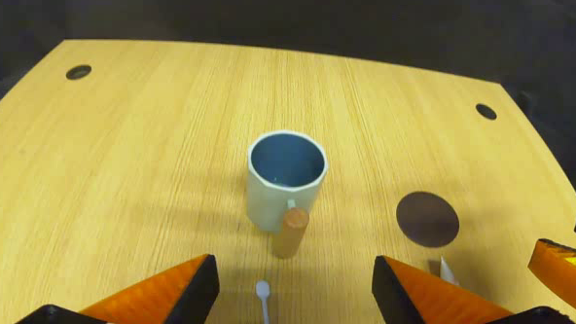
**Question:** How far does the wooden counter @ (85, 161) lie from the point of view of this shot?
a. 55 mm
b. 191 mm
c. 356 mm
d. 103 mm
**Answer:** c

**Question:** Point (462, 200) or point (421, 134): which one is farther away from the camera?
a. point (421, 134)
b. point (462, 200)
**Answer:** a

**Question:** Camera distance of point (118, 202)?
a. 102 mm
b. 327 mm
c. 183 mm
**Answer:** b

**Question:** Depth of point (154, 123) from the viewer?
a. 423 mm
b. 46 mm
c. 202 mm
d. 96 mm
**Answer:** a

